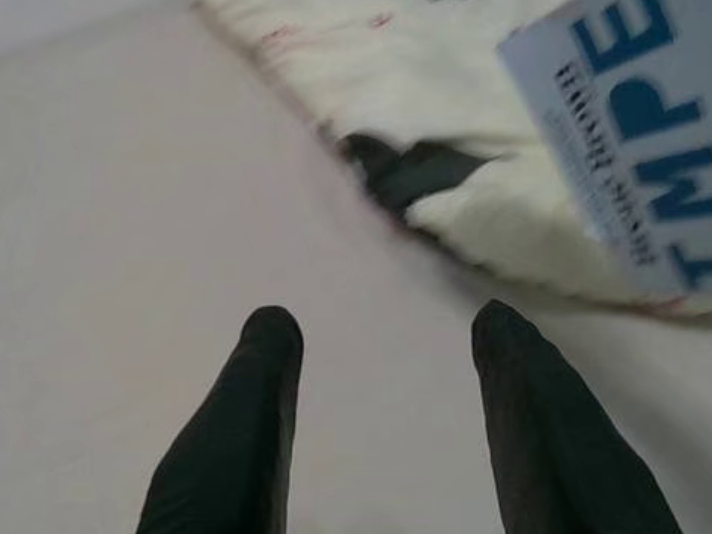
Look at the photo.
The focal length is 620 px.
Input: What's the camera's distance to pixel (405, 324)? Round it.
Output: around 0.45 metres
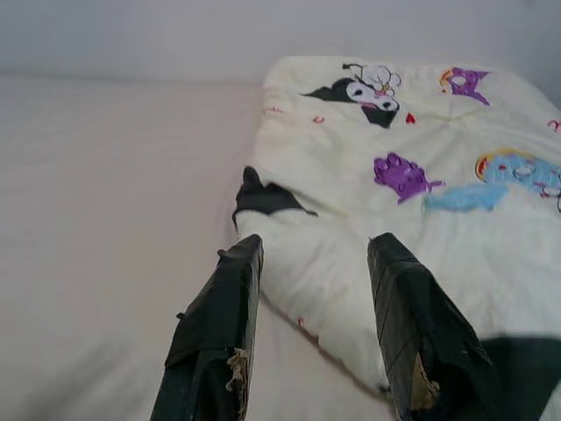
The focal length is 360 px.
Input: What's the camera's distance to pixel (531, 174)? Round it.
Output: around 0.54 metres
